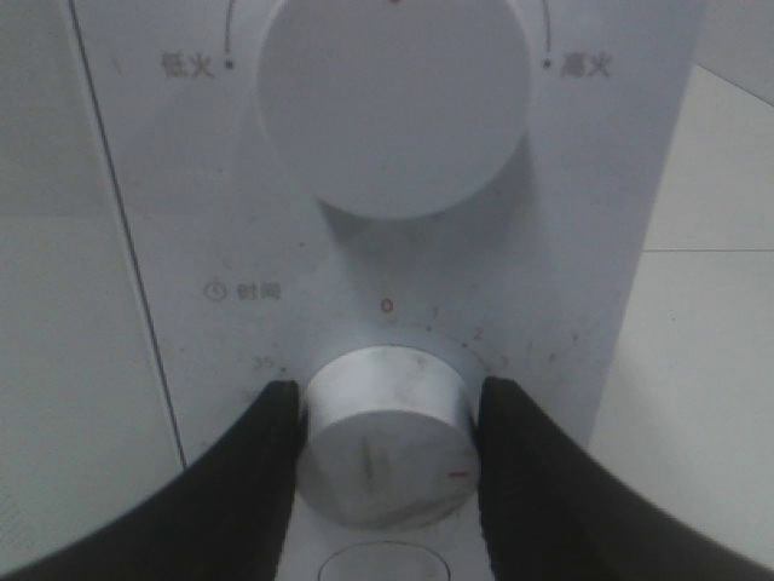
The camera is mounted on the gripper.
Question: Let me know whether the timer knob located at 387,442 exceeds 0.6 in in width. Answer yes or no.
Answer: yes

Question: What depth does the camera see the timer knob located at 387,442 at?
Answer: 0.112 m

